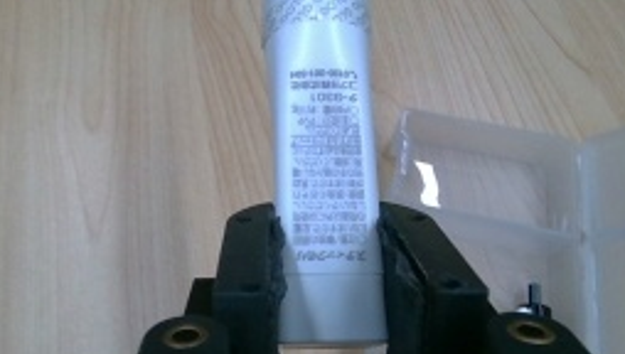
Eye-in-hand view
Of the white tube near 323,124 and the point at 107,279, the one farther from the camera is the point at 107,279.
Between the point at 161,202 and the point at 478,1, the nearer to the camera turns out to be the point at 161,202.
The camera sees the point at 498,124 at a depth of 24.4 centimetres.
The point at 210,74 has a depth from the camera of 23.9 centimetres.
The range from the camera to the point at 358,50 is 10.5 centimetres.
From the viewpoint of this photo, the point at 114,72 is 23.4 centimetres away.
